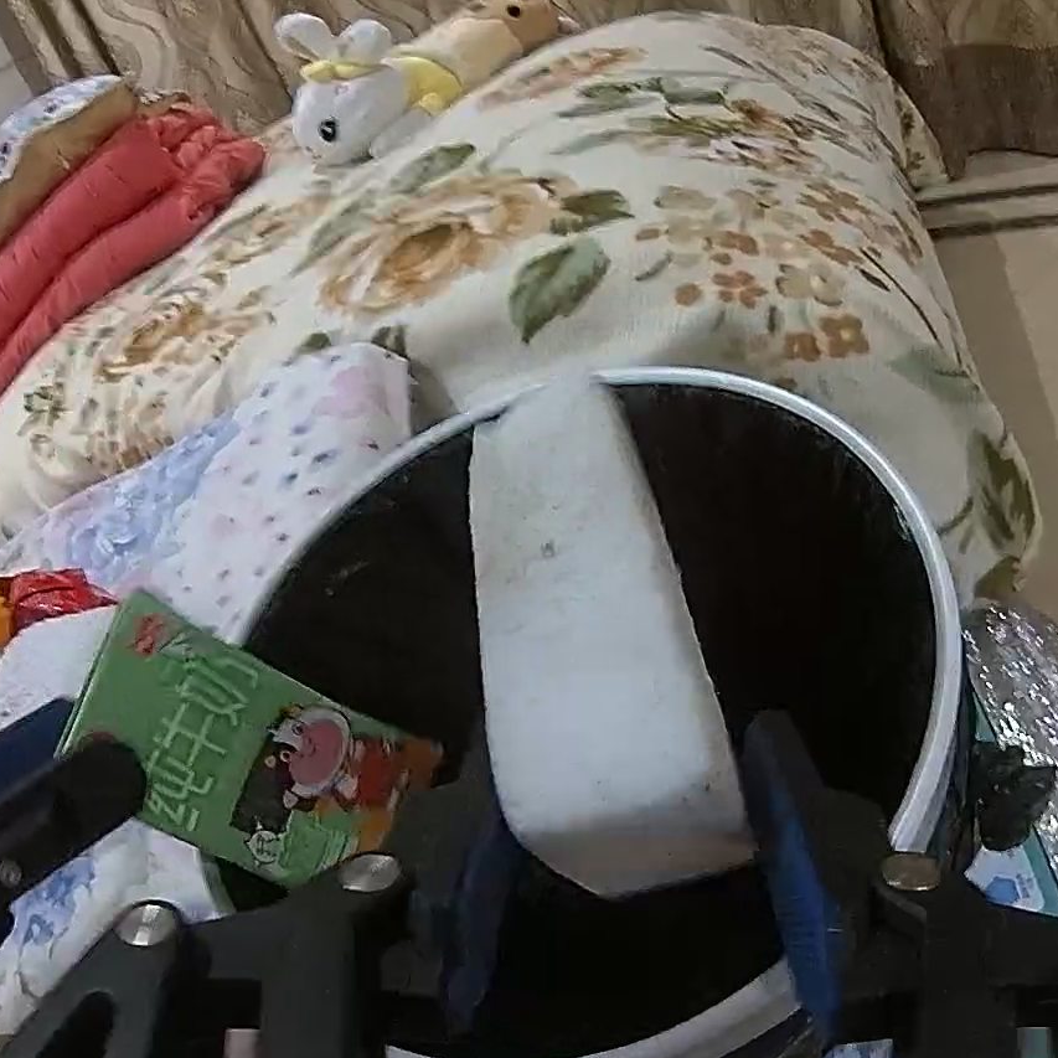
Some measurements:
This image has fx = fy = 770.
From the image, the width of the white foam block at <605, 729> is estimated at 30 mm.
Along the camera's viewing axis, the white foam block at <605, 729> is 94 mm out.
